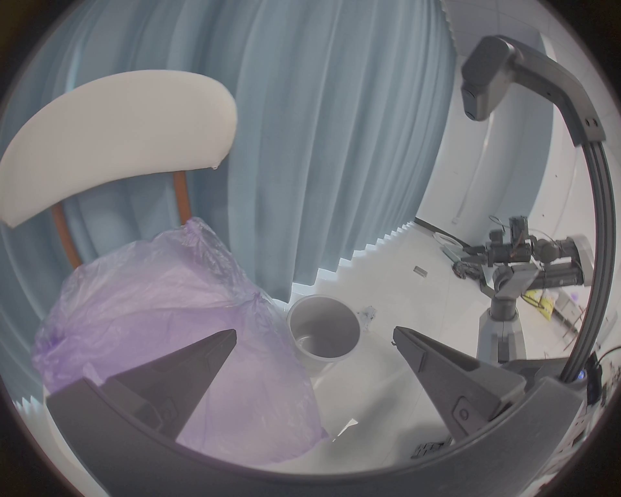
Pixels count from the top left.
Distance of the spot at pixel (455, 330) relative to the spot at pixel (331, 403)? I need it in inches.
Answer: 33.2
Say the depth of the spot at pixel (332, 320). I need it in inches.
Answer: 23.4
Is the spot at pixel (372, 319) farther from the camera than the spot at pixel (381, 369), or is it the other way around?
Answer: spot at pixel (372, 319)
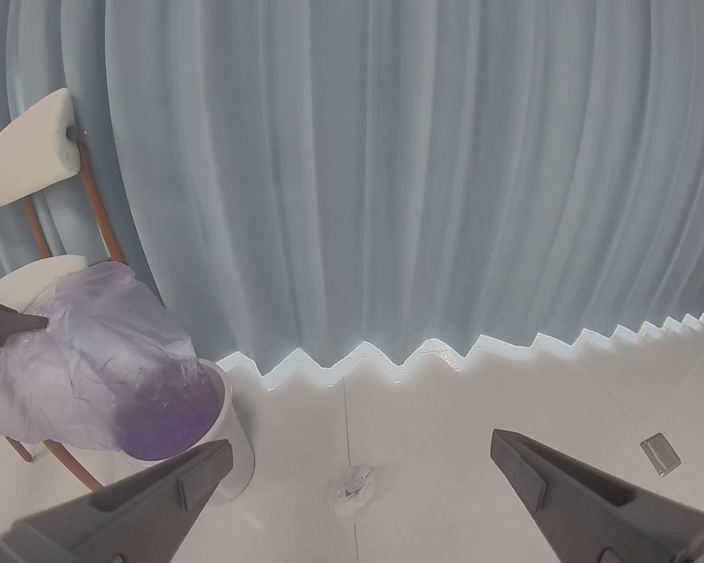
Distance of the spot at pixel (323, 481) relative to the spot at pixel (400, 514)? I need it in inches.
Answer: 6.7
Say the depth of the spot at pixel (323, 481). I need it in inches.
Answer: 19.4
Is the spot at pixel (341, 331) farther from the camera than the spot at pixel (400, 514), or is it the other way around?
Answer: spot at pixel (341, 331)
